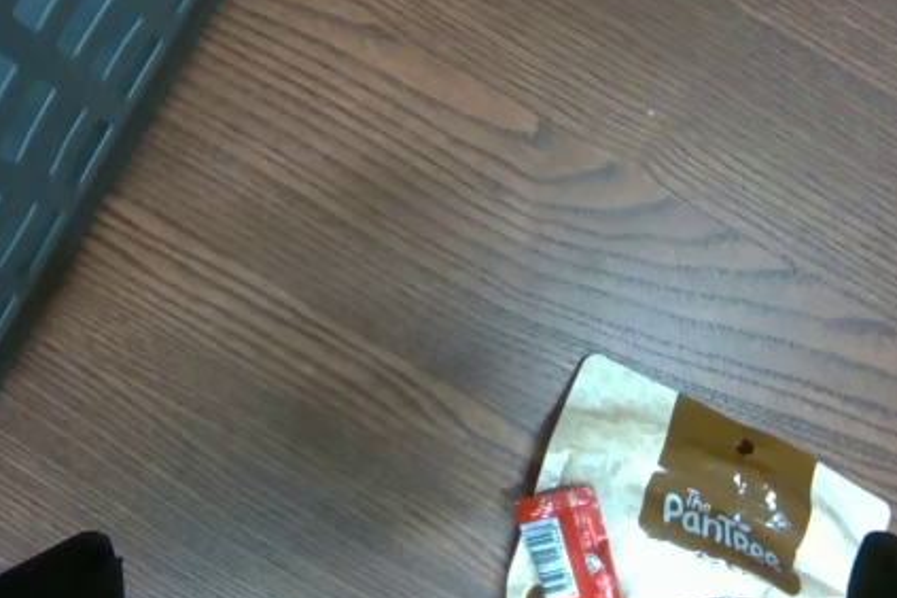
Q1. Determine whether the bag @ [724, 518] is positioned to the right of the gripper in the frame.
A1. Yes.

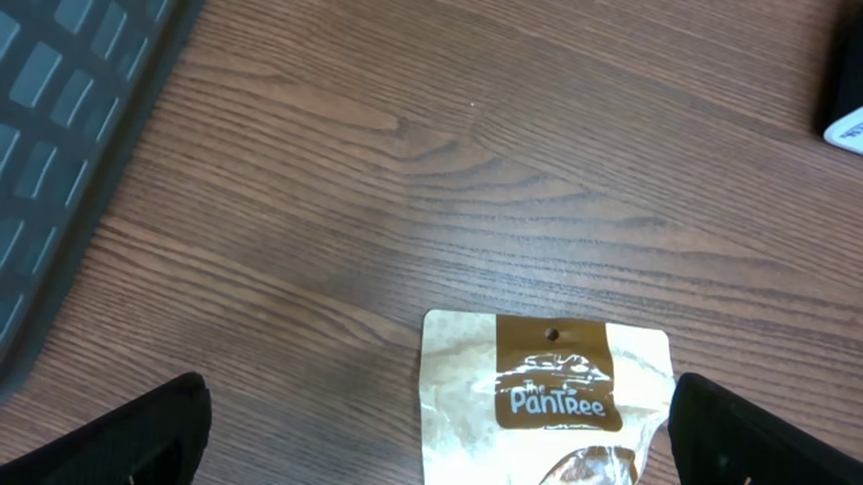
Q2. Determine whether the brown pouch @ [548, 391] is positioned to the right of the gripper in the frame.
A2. Yes.

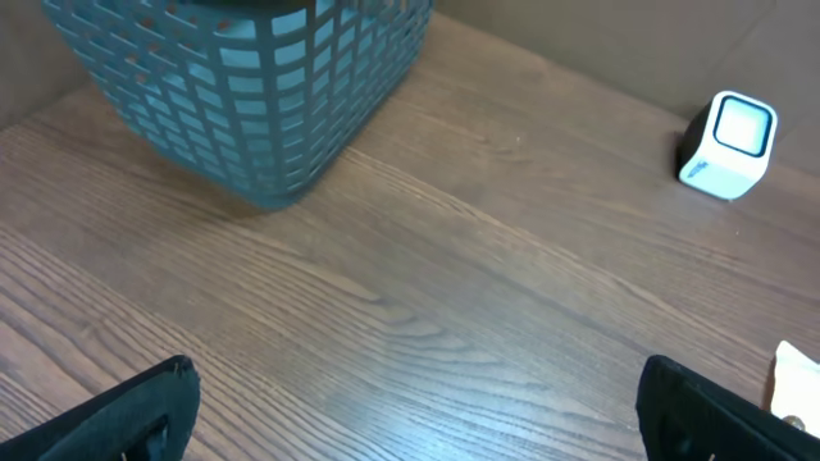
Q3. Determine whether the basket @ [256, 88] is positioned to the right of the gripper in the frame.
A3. No.

